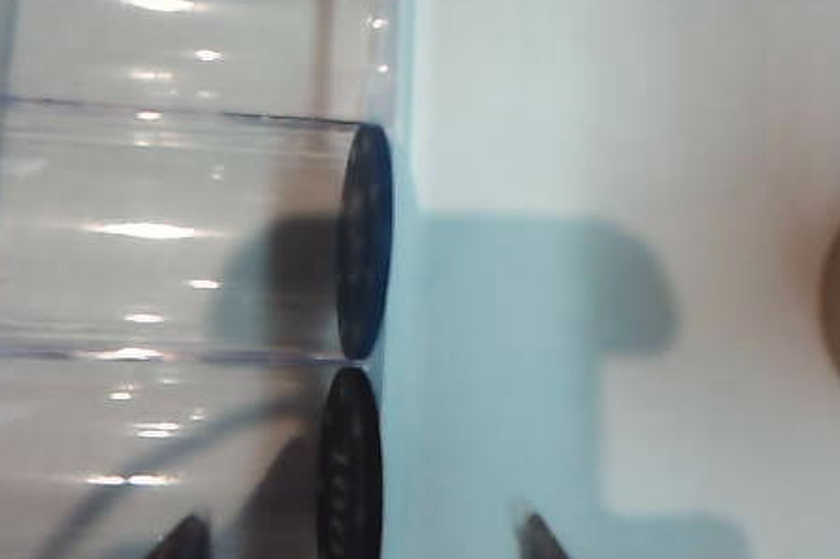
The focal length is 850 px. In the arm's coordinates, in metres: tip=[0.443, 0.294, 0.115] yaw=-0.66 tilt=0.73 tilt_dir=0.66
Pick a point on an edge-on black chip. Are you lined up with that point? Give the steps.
Edge-on black chip: pixel (347, 486)
Where the gripper would land, going straight down: (342, 468)
Error right in the image ~ 0.002 m
Error up in the image ~ -0.004 m
Image right, in the arm's axes = (cos(yaw), sin(yaw)) = (cos(-0.66), sin(-0.66)) = (0.790, -0.613)
Image up, in the arm's axes = (-sin(yaw), cos(yaw)) = (0.613, 0.790)
Move = error right * image right + error up * image up = 0.002 * (0.790, -0.613) + (-0.004) * (0.613, 0.790) = (-0.001, -0.004) m
New position = tip + move = (0.443, 0.294) + (-0.001, -0.004) = (0.442, 0.290) m
Distance to move = sqrt((-0.001)**2 + (-0.004)**2) = 0.004 m
Lined up (within 0.02 m)? 0.004 < 0.02, so yes
